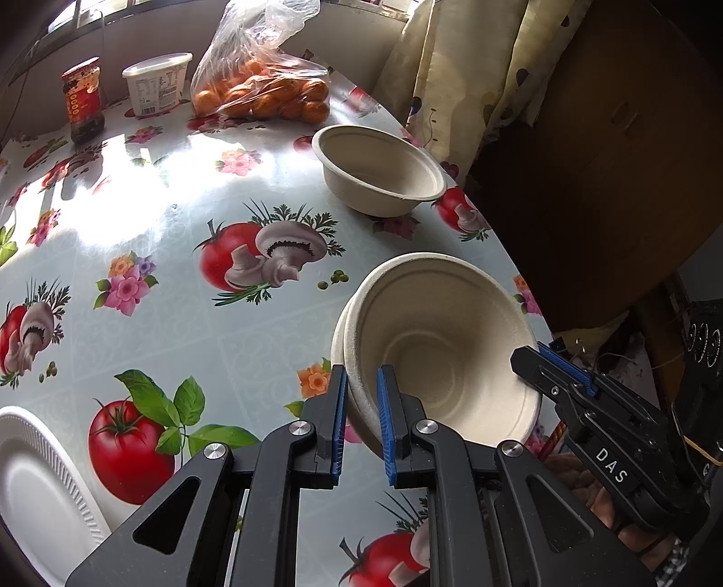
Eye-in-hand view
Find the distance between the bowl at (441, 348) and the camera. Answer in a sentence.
The bowl at (441, 348) sits about 18.9 centimeters away.

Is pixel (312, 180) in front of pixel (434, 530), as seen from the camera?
No.

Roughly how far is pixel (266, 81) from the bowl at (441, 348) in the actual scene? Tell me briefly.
37.7 centimeters

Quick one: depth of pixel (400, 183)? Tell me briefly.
Depth: 28.0 centimeters.

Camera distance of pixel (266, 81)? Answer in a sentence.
Pixel (266, 81) sits about 26.3 centimeters away.

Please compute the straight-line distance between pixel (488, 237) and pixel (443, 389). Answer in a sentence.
It's about 20.1 centimeters.

